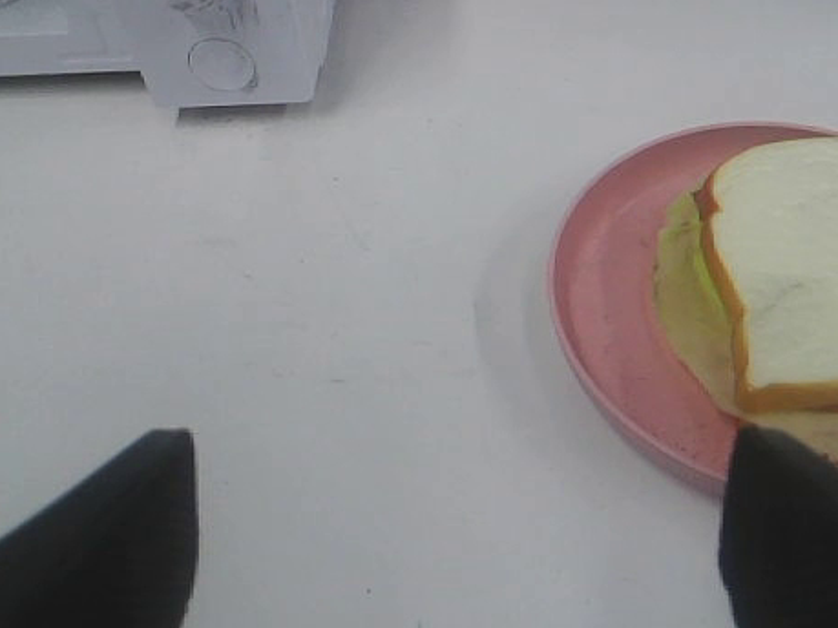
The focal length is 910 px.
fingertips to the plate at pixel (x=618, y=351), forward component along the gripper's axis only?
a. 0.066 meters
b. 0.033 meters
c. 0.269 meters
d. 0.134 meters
c. 0.269 meters
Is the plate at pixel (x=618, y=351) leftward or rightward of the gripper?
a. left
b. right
b. right
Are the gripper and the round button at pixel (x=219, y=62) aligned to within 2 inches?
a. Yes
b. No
b. No
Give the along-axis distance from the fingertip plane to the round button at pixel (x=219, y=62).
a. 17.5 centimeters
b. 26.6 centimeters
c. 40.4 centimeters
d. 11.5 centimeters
c. 40.4 centimeters
